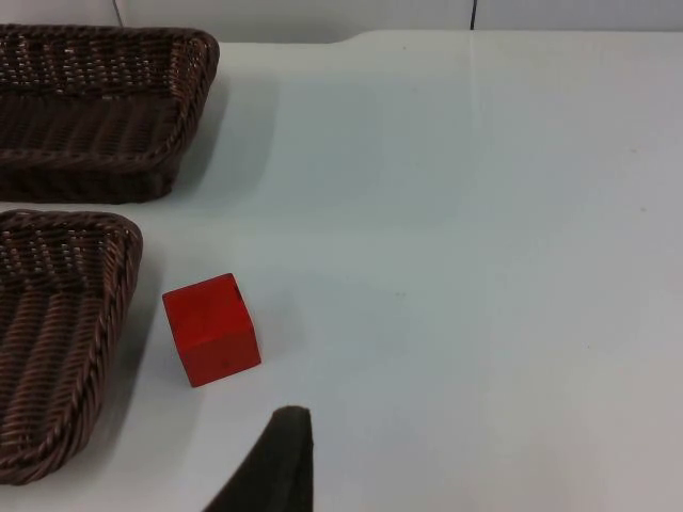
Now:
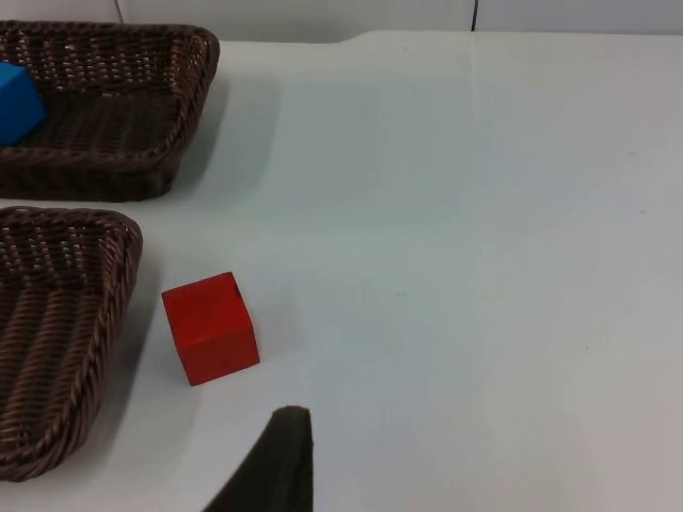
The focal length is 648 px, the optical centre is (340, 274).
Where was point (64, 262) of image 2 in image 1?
[65, 265]
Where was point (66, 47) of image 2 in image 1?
[66, 50]
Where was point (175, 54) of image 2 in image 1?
[175, 57]
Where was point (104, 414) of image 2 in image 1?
[105, 416]
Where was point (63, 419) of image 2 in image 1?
[64, 422]
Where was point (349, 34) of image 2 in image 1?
[348, 35]
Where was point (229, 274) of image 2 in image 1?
[230, 275]
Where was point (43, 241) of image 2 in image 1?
[43, 244]
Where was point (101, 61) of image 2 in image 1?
[101, 64]
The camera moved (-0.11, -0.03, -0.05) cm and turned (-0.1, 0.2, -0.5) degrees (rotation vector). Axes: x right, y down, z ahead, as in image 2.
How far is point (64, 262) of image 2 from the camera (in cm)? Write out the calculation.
In image 1: (65, 265)
Lens distortion: small
With the camera's turn undone = (65, 265) rotated by (0.1, -0.2, 0.5) degrees = (62, 261)
Disparity in x = 62 - 64 = -2 px, too small to triangulate
Depth: about 47.5 cm
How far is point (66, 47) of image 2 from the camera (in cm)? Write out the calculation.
In image 1: (66, 50)
Lens distortion: small
With the camera's turn undone = (66, 50) rotated by (0.1, -0.2, 0.5) degrees = (65, 46)
Disparity in x = 65 - 66 = -1 px, too small to triangulate
Depth: about 61.5 cm
